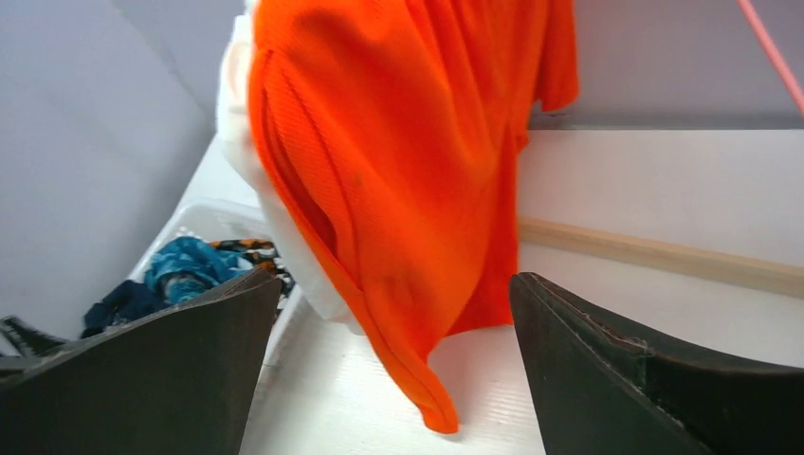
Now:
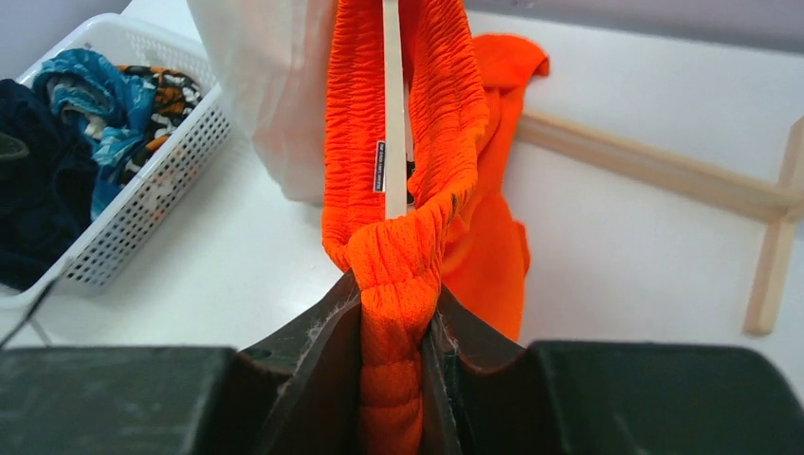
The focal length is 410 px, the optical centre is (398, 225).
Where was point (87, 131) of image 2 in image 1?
hidden
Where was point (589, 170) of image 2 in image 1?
[671, 277]
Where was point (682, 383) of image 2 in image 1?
on the gripper
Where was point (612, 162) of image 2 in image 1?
[694, 268]
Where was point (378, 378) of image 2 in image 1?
moved
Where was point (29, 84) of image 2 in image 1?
[148, 282]
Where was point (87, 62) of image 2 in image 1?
[187, 247]
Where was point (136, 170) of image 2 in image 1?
hidden
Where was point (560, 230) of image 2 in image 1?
hidden
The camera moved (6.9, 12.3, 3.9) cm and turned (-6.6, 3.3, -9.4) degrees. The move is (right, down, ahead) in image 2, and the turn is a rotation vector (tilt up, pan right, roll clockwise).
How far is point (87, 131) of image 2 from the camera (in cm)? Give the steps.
In image 1: hidden, so can't triangulate
Estimated depth: about 45.4 cm
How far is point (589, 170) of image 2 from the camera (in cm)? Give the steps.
In image 1: (671, 277)
Lens distortion: small
Without the rotation = (671, 277) rotated by (6.6, -3.3, 9.4) degrees = (627, 269)
Shift in y = 269 - 170 = 99 px
Pixels from centre = 269 - 225 = 44 px
Depth = (focal length * move down - pixels from centre * move ahead) / shift = (410 * 12.3 - 44 * 3.9) / 99 = (5043 - 171.6) / 99 = 4871.4 / 99 = 49.2 cm
